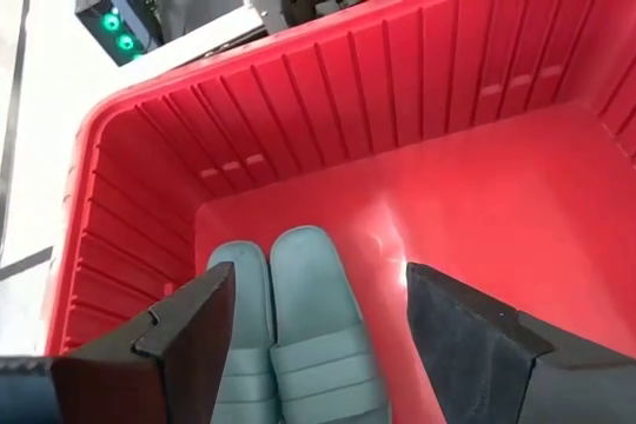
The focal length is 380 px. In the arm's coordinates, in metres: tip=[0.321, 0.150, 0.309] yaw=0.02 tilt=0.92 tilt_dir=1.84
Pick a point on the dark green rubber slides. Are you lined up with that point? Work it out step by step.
Dark green rubber slides: at (300, 324)
Where the gripper would land, going straight down: (404, 390)
Gap right in the image ≈ -0.091 m
Gap up in the image ≈ 0.061 m
Image right, in the arm's axes = (cos(yaw), sin(yaw)) = (cos(0.02), sin(0.02)) = (1.000, 0.020)
Image up, in the arm's axes = (-sin(yaw), cos(yaw)) = (-0.020, 1.000)
Move = gap right × image right + gap up × image up = -0.091 × (1.000, 0.020) + 0.061 × (-0.020, 1.000) = (-0.092, 0.059) m
New position = tip + move = (0.321, 0.150) + (-0.092, 0.059) = (0.229, 0.209) m
Length of the move = √((-0.092)² + 0.059²) = 0.109 m
Lined up (within 0.02 m)? 0.109 ≥ 0.02, so no
